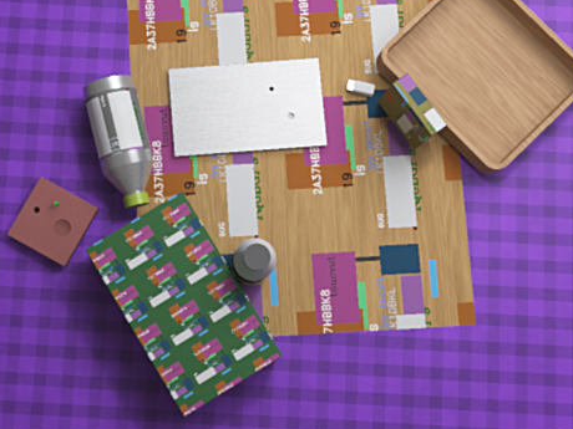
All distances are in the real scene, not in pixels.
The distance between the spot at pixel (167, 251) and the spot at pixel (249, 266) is 11.2cm.
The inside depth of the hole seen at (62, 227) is 0.4cm.
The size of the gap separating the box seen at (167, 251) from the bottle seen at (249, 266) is 0.5cm.
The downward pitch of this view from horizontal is 82 deg.
